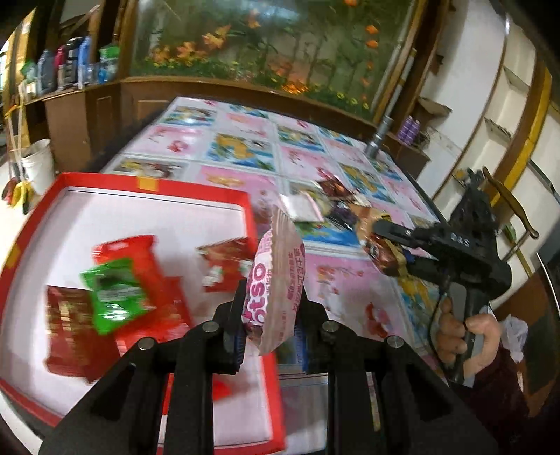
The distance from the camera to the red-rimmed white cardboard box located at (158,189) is 0.230 m.
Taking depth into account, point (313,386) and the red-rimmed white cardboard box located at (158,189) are 0.262 m apart.
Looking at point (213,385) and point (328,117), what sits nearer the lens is point (213,385).
